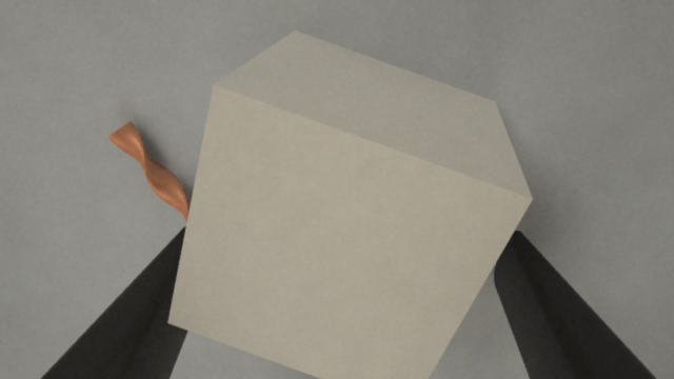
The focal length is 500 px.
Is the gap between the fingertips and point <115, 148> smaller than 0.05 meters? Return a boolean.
False
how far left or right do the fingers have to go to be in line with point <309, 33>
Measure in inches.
Left 0.4 inches.
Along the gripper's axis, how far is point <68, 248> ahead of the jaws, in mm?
Roughly 18 millimeters.
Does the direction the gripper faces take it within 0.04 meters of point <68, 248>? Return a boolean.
False
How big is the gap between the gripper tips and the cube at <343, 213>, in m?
Roughly 0.055 meters.
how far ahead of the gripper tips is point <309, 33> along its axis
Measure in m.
Roughly 0.009 meters.
